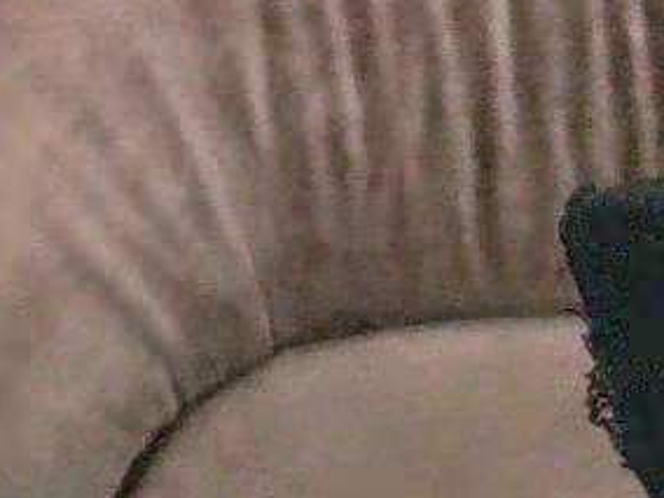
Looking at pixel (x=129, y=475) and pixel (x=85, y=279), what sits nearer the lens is pixel (x=85, y=279).
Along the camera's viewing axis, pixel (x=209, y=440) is 60cm out.
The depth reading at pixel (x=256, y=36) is 54cm.
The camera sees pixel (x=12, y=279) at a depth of 46cm.
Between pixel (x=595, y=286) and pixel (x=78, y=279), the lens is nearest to pixel (x=595, y=286).
